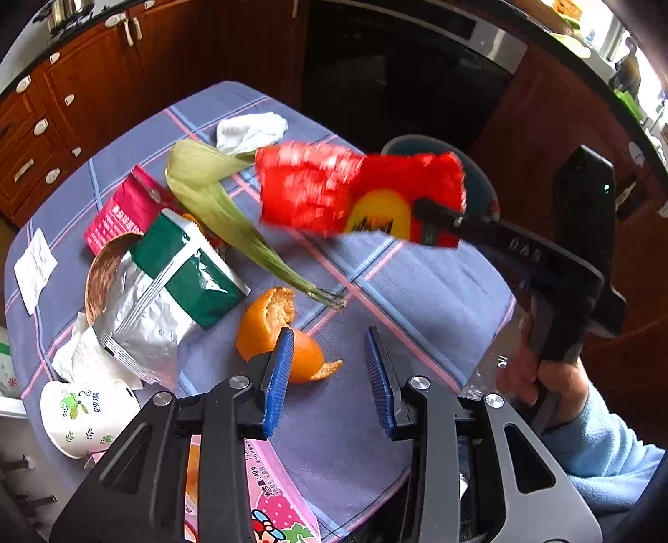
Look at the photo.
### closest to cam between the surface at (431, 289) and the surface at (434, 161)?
surface at (434, 161)

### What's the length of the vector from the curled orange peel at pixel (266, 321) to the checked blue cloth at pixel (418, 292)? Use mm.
143

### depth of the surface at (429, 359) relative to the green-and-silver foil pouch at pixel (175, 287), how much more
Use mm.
37

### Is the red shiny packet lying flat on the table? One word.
No

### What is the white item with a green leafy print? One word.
Cup

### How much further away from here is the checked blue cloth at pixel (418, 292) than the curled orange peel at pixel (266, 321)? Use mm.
59

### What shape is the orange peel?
Curled and irregular

